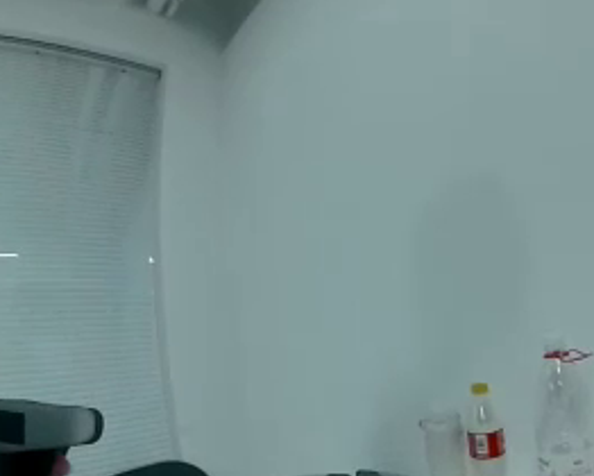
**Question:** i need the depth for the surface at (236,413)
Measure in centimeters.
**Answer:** Approx. 118.6 cm

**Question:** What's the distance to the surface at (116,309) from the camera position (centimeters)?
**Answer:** Approx. 112.0 cm

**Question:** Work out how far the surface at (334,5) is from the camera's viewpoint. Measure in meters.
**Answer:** Approx. 1.020 m

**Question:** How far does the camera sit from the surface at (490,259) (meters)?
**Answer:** Approx. 0.543 m

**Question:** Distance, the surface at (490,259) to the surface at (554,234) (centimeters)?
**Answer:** Approx. 12.0 cm

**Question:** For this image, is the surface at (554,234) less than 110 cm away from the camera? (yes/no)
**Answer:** Yes

